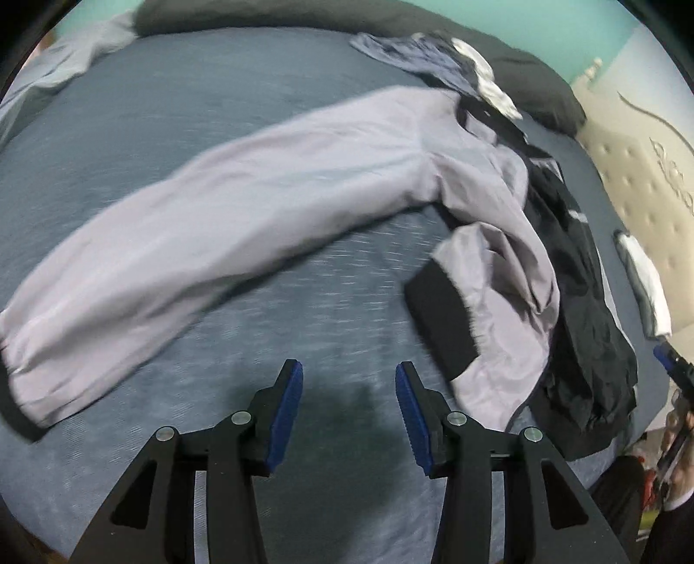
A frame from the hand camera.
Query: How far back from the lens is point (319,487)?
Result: 152mm
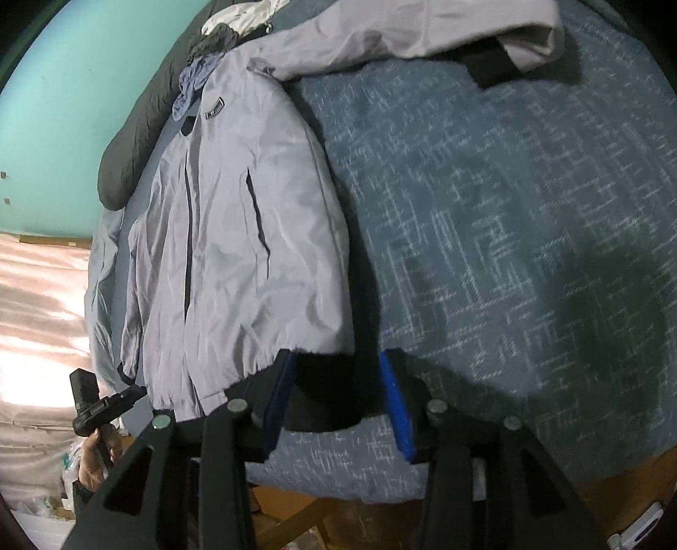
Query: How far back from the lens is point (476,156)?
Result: 111mm
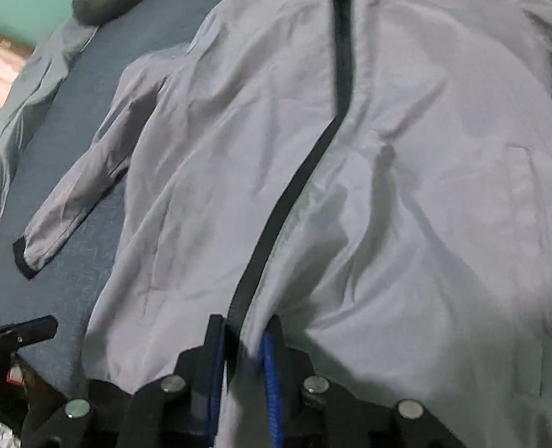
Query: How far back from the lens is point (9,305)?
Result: 478mm
